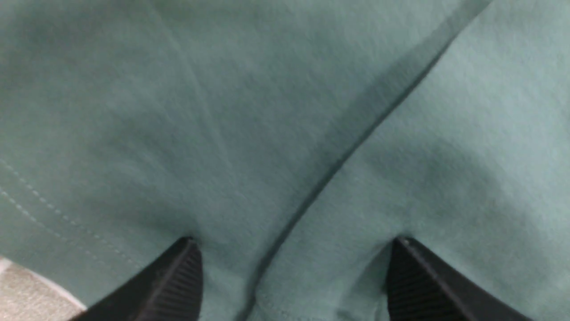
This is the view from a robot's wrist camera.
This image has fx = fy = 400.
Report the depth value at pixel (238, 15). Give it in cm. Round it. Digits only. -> 10
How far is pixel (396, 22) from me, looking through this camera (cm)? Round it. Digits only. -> 10
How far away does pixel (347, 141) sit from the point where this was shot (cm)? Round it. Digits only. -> 11
